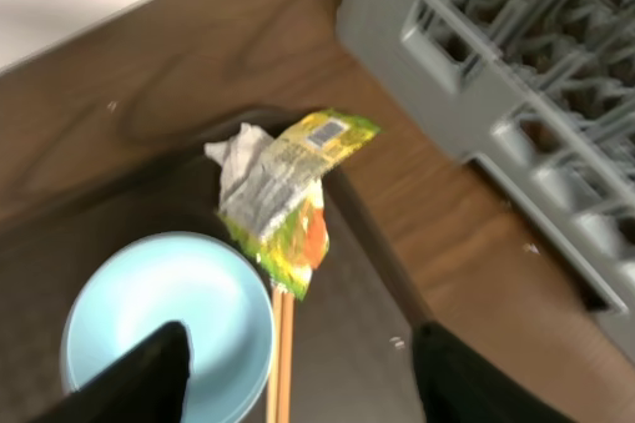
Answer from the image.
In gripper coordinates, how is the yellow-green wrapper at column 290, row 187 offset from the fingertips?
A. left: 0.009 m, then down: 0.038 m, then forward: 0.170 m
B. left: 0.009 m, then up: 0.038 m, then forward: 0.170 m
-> A.
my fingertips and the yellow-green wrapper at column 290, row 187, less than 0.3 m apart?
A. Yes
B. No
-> A.
